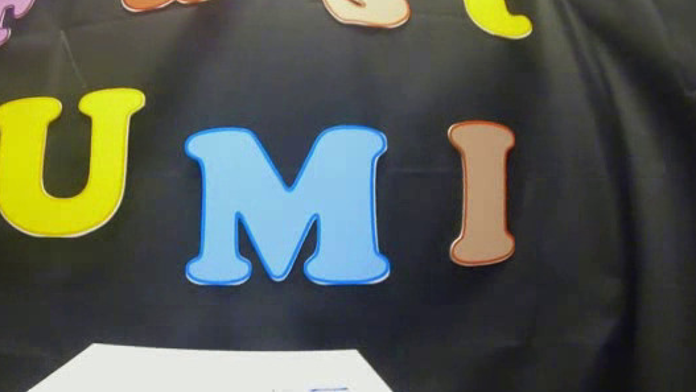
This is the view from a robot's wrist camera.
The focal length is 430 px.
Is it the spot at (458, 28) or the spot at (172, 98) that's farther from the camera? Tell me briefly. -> The spot at (458, 28) is more distant.
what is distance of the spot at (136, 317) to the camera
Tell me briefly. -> The depth is 0.626 m.
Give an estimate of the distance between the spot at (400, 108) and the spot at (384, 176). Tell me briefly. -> I get 0.152 m.
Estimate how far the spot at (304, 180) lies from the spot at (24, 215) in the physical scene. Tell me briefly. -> roughly 0.503 m
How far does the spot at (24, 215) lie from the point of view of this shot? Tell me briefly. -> Looks like 0.603 m.
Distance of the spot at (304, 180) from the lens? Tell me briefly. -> The camera is 0.713 m from the spot at (304, 180).
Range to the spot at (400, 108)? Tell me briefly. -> I'd say 0.781 m.
